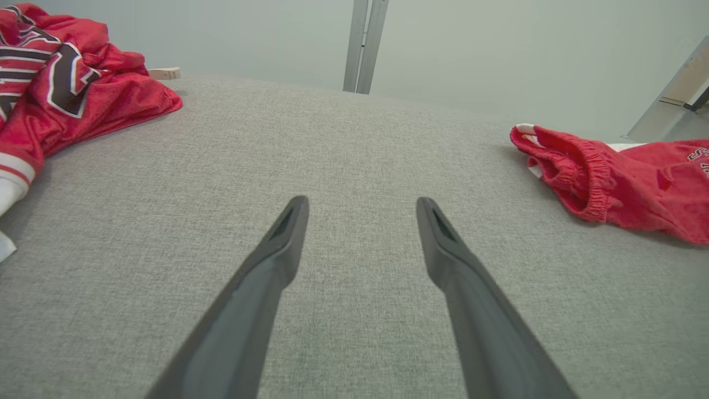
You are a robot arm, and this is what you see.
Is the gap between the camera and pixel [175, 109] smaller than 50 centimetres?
yes
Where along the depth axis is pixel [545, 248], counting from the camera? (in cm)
21 centimetres
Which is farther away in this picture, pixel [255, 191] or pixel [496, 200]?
pixel [496, 200]
